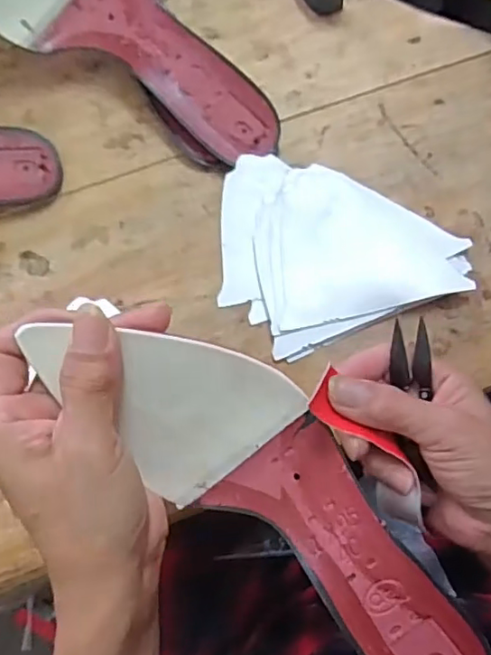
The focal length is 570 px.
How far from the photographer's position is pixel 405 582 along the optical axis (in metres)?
0.251

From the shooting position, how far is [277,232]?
425 millimetres

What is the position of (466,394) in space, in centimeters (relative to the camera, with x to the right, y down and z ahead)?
(11.1, 3.4, 27.3)

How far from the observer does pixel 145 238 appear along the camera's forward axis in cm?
44.4

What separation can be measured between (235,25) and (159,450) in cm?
34.8

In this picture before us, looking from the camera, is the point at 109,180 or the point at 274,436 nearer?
the point at 274,436

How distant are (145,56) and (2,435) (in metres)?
0.306

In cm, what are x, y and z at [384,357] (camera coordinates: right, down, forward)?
(7.4, 1.7, 29.4)

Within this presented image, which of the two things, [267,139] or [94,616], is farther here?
[267,139]

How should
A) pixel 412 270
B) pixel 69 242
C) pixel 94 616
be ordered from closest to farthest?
pixel 94 616 → pixel 412 270 → pixel 69 242

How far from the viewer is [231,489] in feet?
0.970

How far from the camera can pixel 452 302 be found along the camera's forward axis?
16.08 inches

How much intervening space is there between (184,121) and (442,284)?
215 mm

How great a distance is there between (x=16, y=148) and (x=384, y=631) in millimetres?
405

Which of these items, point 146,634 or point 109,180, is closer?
point 146,634

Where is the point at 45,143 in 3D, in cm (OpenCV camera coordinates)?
(-13.5, -12.2, 46.4)

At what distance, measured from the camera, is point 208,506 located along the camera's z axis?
0.296 meters

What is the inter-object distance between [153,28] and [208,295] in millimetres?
186

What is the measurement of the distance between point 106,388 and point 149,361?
0.133ft

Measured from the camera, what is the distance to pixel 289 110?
1.525 ft

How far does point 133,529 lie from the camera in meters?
0.241

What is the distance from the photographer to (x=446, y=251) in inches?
16.19

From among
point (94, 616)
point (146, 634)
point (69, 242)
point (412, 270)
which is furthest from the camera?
point (69, 242)
